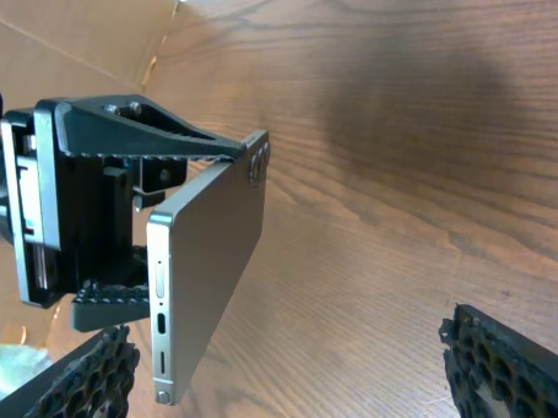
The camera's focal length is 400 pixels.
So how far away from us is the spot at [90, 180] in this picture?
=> 20.2 centimeters from the camera.
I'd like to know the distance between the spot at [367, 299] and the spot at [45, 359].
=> Roughly 83.9 centimeters.
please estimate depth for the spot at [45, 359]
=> The spot at [45, 359] sits about 86.3 centimeters away.
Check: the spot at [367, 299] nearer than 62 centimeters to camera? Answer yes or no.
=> Yes.
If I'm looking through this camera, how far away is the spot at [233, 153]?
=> Its depth is about 18.3 centimeters.
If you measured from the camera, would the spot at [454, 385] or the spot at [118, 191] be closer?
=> Should be the spot at [454, 385].
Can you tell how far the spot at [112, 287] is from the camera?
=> About 21.2 centimeters from the camera.
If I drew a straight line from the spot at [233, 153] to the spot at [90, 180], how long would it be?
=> Roughly 7.9 centimeters in a straight line.
